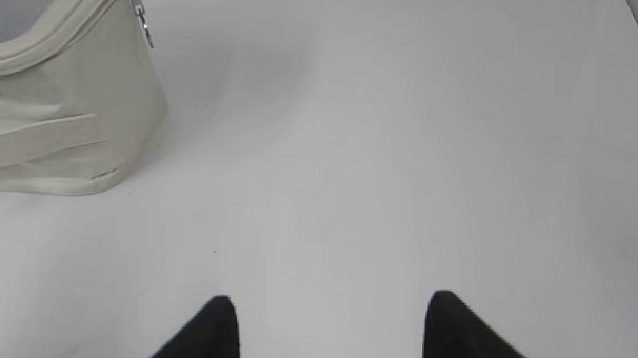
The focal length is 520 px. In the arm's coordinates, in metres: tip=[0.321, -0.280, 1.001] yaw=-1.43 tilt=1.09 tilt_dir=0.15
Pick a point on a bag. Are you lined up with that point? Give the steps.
Bag: pixel (63, 111)
Where the gripper would land if lowered straight down: below the picture
Offset right in the picture ≈ -0.182 m
Offset up in the picture ≈ 0.231 m
Picture right, in the arm's axes = (cos(yaw), sin(yaw)) = (cos(-1.43), sin(-1.43)) = (0.140, -0.990)
Picture up, in the arm's axes = (-sin(yaw), cos(yaw)) = (0.990, 0.140)
Move = offset right · picture right + offset up · picture up = -0.182 · (0.140, -0.990) + 0.231 · (0.990, 0.140) = (0.203, 0.213) m
Target = tip + move = (0.321, -0.280) + (0.203, 0.213) = (0.524, -0.067) m
Length of the move = √(0.203² + 0.213²) = 0.294 m
Lined up (within 0.02 m)? 0.294 ≥ 0.02, so no
